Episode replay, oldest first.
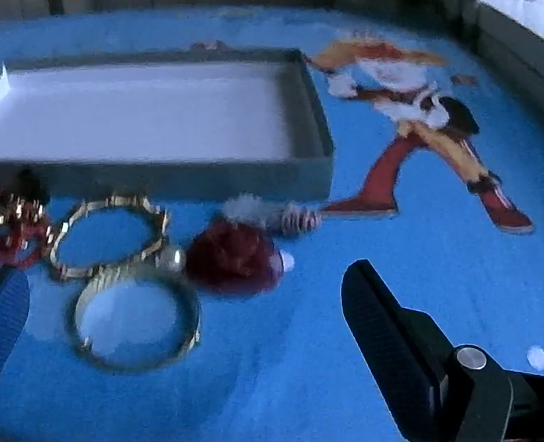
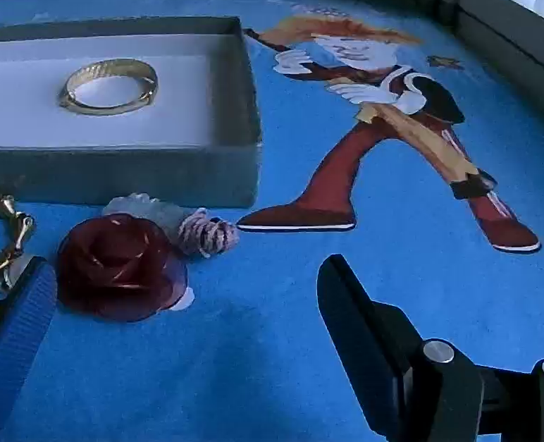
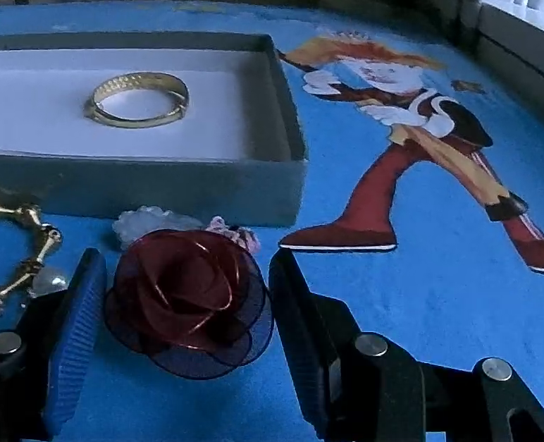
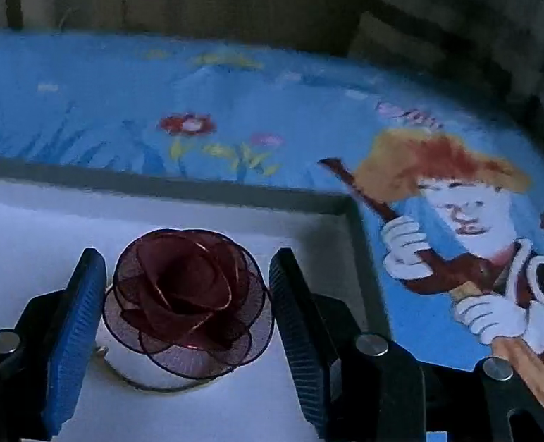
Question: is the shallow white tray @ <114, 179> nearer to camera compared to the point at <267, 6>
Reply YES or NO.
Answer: YES.

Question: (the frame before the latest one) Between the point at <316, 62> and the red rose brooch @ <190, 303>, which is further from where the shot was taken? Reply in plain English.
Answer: Between the red rose brooch @ <190, 303> and the point at <316, 62>, the more distant from the lens is the point at <316, 62>.

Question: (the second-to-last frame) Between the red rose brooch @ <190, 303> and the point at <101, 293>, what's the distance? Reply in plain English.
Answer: The actual distance between the red rose brooch @ <190, 303> and the point at <101, 293> is close to 28 mm.

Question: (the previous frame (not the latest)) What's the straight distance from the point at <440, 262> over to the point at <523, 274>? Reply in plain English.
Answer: The actual distance between the point at <440, 262> and the point at <523, 274> is close to 46 mm.

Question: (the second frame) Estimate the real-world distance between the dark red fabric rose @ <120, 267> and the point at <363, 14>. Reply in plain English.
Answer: The distance of the dark red fabric rose @ <120, 267> from the point at <363, 14> is about 436 mm.

